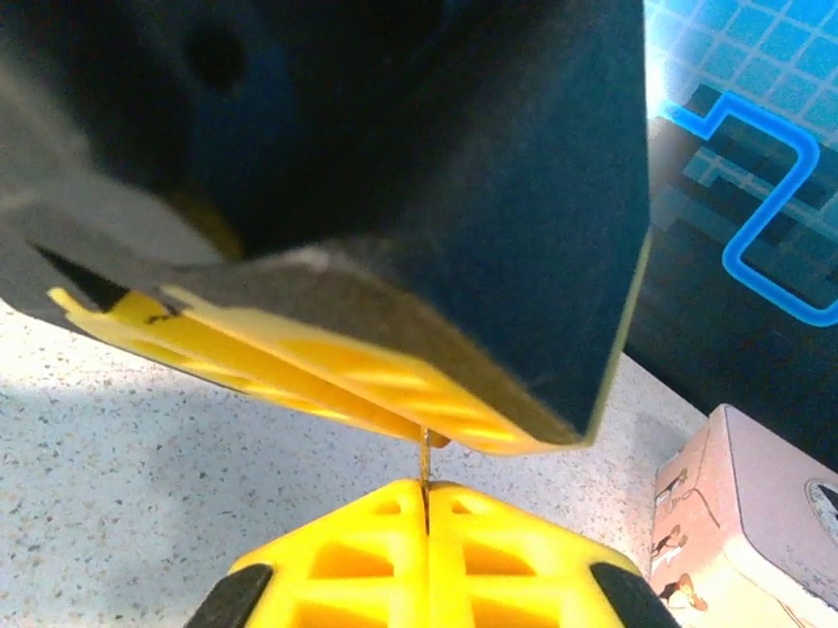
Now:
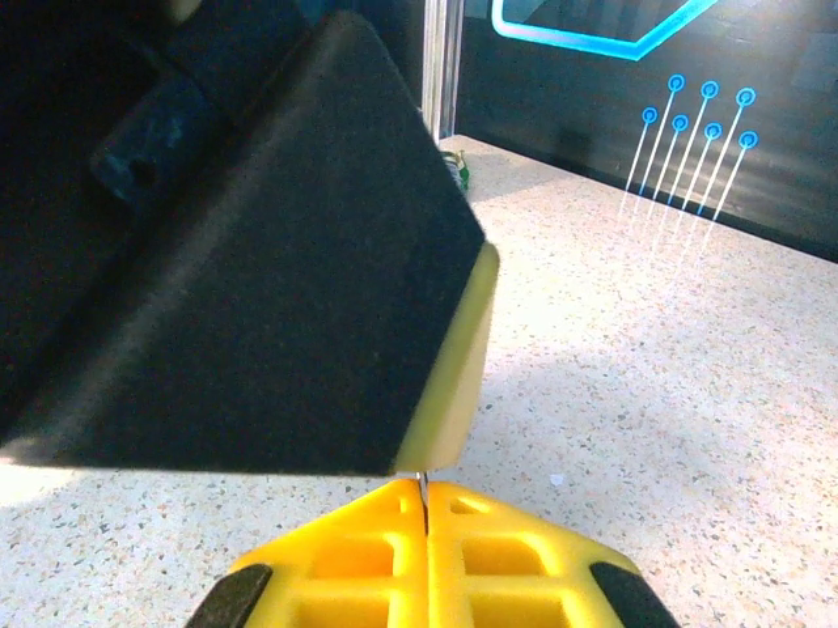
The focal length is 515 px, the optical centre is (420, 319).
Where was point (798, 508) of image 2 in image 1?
hidden
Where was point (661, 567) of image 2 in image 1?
hidden
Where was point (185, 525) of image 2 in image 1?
[0, 484]
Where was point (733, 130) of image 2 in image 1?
hidden
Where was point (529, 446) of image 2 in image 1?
[385, 466]
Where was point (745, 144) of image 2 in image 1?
hidden
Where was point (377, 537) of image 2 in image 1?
moved
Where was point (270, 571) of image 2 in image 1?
on the gripper
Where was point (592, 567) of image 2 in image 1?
on the gripper
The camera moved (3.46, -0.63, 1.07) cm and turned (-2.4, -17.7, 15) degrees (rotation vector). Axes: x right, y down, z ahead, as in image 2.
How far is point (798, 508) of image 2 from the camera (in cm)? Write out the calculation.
In image 1: hidden, so can't triangulate
Depth by eye ≈ 27.9 cm
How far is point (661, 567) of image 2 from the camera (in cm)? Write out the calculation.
In image 1: hidden, so can't triangulate
Depth by eye ≈ 25.0 cm
